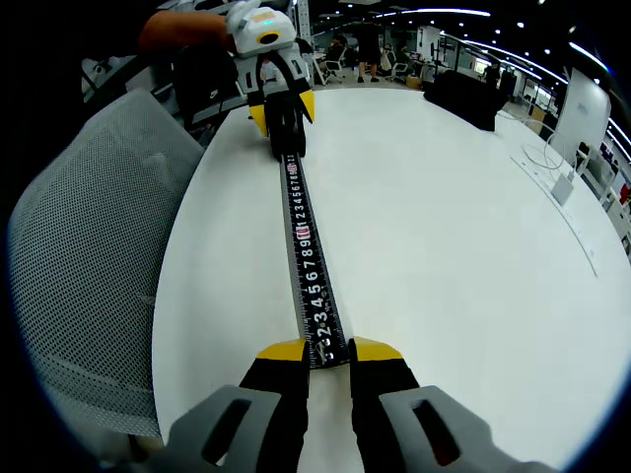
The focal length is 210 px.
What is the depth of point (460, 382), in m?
0.10
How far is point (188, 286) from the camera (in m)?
0.16
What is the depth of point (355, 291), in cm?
14.8
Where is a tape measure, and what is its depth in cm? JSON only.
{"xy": [314, 301], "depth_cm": 13.3}
